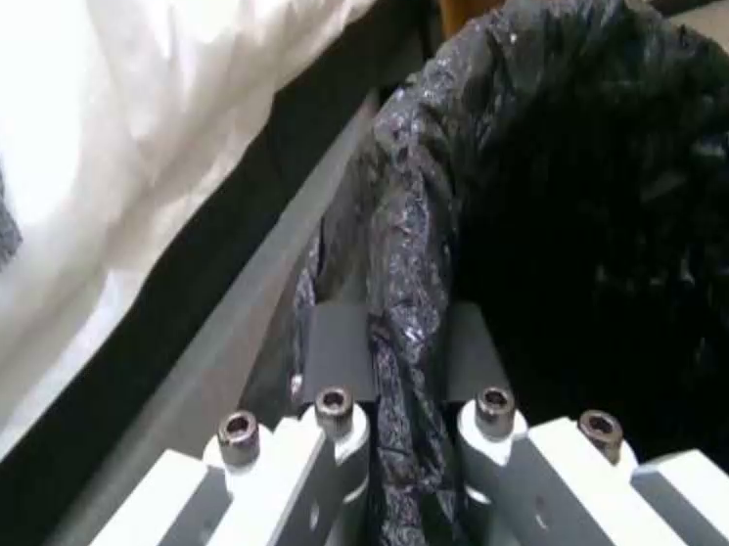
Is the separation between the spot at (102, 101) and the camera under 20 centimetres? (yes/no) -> No.
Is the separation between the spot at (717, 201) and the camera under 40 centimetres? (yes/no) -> Yes.
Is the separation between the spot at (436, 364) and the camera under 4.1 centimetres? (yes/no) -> No.
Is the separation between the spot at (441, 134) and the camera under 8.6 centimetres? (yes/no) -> No.
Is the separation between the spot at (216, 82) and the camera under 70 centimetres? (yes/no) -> Yes.
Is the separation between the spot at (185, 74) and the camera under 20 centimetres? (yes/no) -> No.
